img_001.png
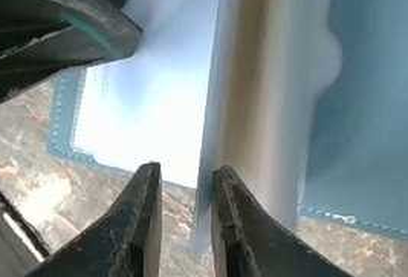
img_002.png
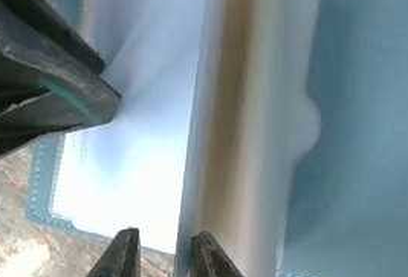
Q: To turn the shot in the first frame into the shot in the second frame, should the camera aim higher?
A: yes
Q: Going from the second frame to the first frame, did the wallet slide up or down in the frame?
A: up
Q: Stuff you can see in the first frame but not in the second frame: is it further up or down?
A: down
